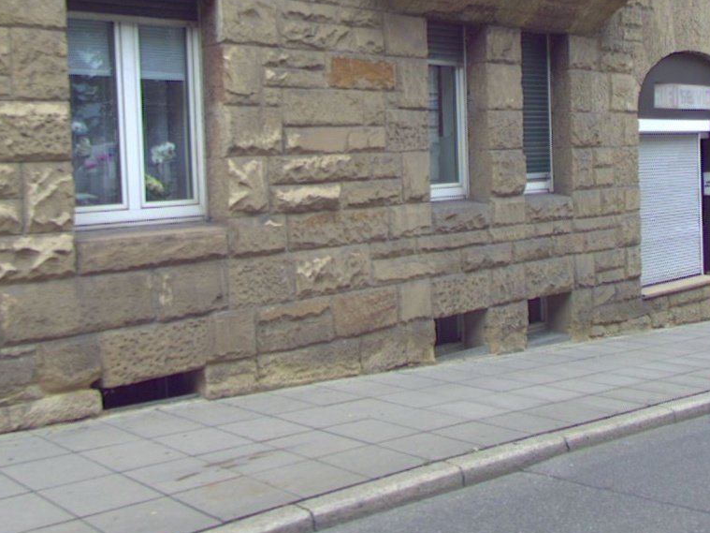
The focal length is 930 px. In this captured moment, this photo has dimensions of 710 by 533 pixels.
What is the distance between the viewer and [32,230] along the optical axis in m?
5.99

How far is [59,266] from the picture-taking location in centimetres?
611

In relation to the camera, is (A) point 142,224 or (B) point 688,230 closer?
(A) point 142,224

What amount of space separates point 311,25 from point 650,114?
226 inches

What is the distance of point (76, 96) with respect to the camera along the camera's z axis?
695 centimetres

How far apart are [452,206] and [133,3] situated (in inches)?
145

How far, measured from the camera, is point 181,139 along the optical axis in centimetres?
757

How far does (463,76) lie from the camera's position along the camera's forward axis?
9.54 meters

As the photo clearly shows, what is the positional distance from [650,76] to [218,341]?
7.31 meters

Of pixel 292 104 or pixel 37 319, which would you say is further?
pixel 292 104

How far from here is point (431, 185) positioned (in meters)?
8.78

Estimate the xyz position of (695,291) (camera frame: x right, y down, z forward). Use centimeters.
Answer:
(441, 29, 1250)

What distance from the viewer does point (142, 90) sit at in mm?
6899

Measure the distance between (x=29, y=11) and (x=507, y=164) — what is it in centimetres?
523

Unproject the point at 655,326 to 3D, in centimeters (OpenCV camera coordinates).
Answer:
(365, 68, 1172)

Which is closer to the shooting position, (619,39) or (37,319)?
(37,319)

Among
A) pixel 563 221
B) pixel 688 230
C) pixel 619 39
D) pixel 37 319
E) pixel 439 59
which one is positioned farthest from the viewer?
pixel 688 230

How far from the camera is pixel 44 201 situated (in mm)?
6007

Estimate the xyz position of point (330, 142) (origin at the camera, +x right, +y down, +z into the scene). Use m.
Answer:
(-0.21, -1.01, 7.82)

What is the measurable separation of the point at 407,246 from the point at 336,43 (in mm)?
1906

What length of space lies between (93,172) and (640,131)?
6998 mm

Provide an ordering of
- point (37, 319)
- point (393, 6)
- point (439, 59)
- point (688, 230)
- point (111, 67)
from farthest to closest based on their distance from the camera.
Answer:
point (688, 230)
point (439, 59)
point (393, 6)
point (111, 67)
point (37, 319)

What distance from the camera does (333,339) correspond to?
7967 mm
